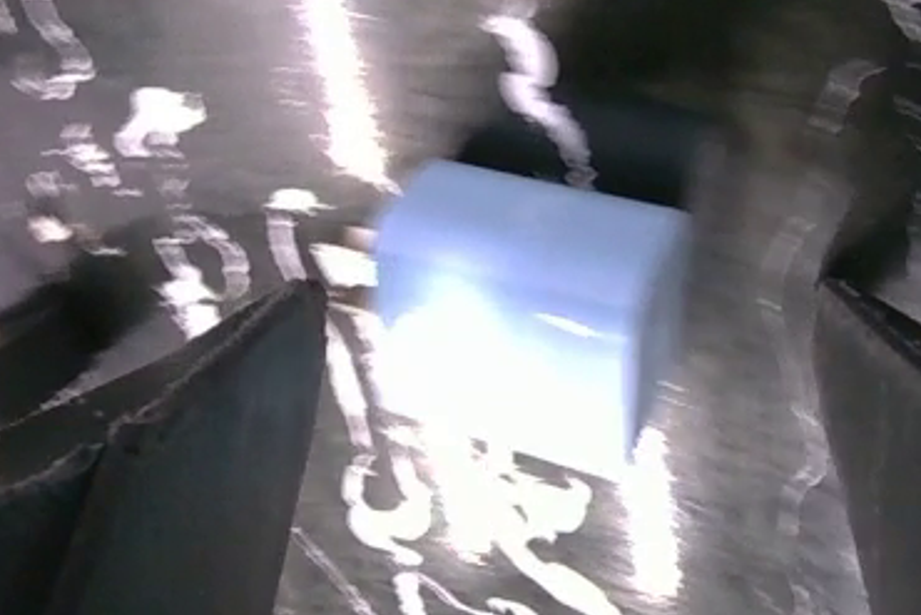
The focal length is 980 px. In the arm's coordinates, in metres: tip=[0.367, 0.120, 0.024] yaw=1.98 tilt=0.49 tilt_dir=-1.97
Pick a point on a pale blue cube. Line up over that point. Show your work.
Pale blue cube: pixel (531, 297)
Where the gripper would land: (565, 304)
Error right in the image ~ 0.000 m
Error up in the image ~ 0.011 m
Image right, in the arm's axes = (cos(yaw), sin(yaw)) = (cos(1.98), sin(1.98)) = (-0.398, 0.917)
Image up, in the arm's axes = (-sin(yaw), cos(yaw)) = (-0.917, -0.398)
Move = error right * image right + error up * image up = 0.000 * (-0.398, 0.917) + 0.011 * (-0.917, -0.398) = (-0.010, -0.004) m
Target = tip + move = (0.367, 0.120) + (-0.010, -0.004) = (0.357, 0.116) m
Distance to move = sqrt((-0.010)**2 + (-0.004)**2) = 0.011 m
Lined up already (within 0.02 m)? 0.011 < 0.02, so yes
